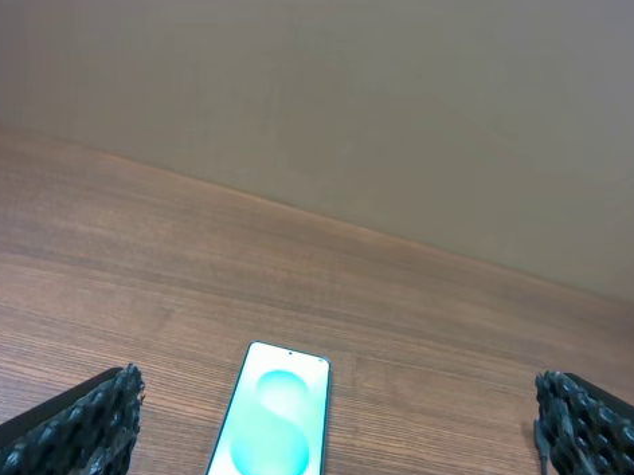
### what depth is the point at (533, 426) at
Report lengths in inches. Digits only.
14.6

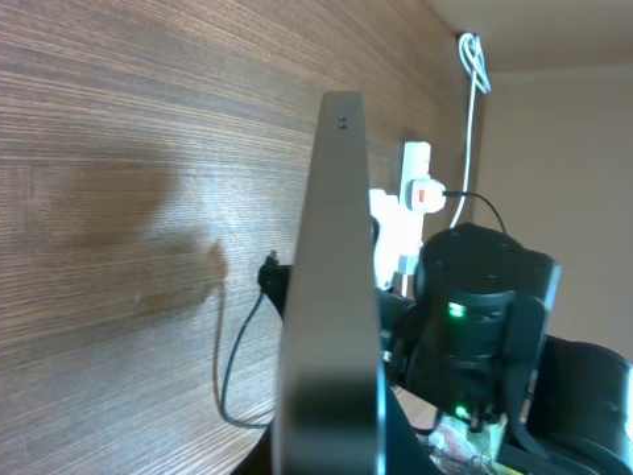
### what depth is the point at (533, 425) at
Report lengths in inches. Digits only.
8.9

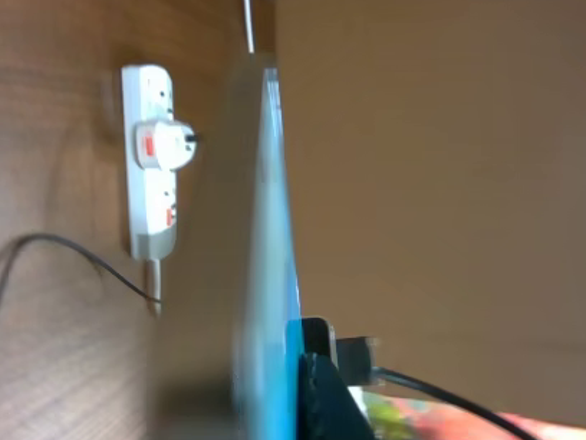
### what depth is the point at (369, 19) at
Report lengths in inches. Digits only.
30.5

